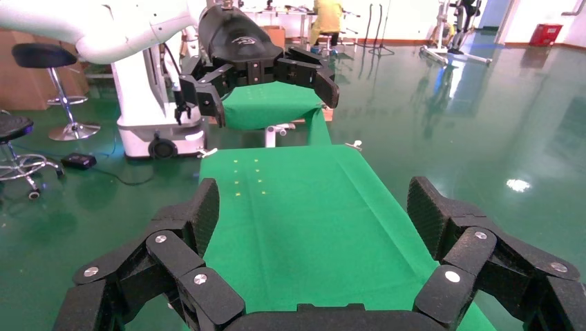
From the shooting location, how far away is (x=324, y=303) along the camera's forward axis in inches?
22.61

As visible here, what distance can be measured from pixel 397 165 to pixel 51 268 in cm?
182.4

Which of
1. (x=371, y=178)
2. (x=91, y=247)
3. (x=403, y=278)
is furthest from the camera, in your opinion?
(x=91, y=247)

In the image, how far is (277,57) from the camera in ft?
0.994

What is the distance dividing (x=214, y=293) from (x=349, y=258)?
2.036 feet

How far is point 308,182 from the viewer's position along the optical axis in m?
0.901

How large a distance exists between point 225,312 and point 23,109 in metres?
3.334

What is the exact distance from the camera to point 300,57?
1.012 ft

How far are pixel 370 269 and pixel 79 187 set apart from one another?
1.640 meters

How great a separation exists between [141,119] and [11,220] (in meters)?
0.774

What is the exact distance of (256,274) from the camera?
2.066 feet

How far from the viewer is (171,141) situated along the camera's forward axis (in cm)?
184.3

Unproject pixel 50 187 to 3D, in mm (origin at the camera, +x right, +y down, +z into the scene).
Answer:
(-1326, 100, 1616)

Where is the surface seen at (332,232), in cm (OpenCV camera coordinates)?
(8.9, 15.4, 72.4)

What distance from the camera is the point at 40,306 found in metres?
1.042

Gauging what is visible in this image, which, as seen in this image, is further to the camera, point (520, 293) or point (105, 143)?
point (105, 143)

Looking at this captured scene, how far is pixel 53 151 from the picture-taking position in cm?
193.2

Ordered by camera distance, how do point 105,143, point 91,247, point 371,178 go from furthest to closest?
point 105,143
point 91,247
point 371,178

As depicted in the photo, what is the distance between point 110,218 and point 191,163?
55.5 centimetres

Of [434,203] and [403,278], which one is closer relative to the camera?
[434,203]

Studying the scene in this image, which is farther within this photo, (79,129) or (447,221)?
(79,129)

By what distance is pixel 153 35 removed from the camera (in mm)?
502

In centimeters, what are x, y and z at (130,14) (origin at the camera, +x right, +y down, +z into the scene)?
(-26.2, -24.6, 47.5)
